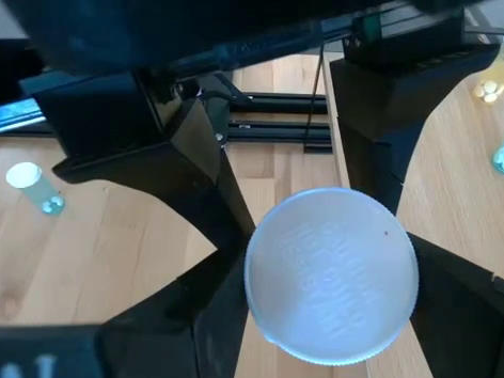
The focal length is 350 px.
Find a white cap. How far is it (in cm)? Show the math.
Location: (332, 271)
Edge pixels: (331, 188), (331, 364)
Apparent size = 364 − 188 = 176 px
Actual size ≈ 4.6 cm
Depth = focal length × actual size ÷ apparent size = 350 × 4.6 ÷ 176 = 9.1 cm
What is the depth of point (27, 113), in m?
0.08
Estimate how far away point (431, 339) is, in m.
0.09
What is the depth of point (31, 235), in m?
0.36
